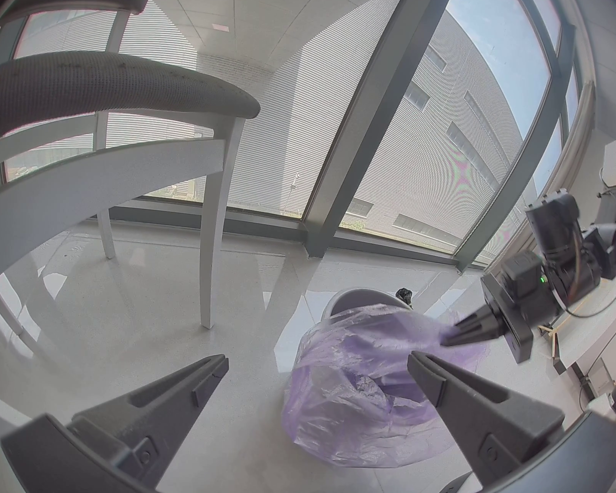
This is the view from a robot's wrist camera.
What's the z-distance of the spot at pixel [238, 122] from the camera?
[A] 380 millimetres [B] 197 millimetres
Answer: B
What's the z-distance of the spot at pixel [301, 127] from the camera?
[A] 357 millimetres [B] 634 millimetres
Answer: B
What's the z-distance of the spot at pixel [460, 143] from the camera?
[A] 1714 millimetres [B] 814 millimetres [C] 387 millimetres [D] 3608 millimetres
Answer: B
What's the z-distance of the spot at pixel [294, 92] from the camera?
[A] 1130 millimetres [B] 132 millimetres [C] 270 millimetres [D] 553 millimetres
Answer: D
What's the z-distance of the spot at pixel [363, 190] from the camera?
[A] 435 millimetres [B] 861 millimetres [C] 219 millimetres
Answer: B
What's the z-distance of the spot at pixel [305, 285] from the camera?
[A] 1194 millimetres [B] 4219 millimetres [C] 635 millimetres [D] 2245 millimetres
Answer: C
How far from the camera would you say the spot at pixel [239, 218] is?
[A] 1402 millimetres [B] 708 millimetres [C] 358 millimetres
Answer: B
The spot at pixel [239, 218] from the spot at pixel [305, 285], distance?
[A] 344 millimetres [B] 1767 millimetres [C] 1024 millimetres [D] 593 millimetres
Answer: A
